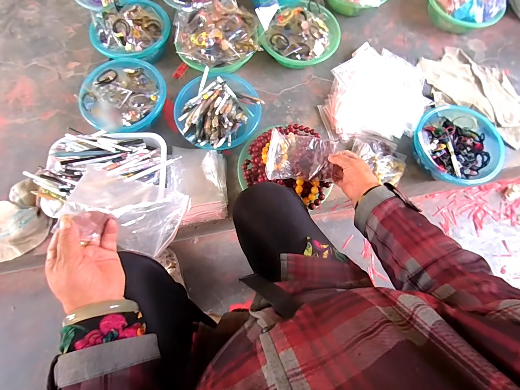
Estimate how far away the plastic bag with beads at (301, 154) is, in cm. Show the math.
Endpoints: (268, 150), (335, 150)
Real span ~ 15.4 cm
Span in pixels = 335 - 268 = 67 px
Focal length ~ 250 px
Distance = focal length * real span / span in pixels = 250 * 15.4 / 67 = 57.5 cm
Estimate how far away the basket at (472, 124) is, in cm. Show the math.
Endpoints: (412, 145), (505, 145)
Real span ~ 24.9 cm
Span in pixels = 505 - 412 = 93 px
Distance = focal length * real span / span in pixels = 250 * 24.9 / 93 = 66.9 cm
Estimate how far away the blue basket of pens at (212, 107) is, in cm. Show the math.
Endpoints: (173, 111), (261, 111)
Real span ~ 23.1 cm
Span in pixels = 261 - 173 = 88 px
Distance = focal length * real span / span in pixels = 250 * 23.1 / 88 = 65.6 cm
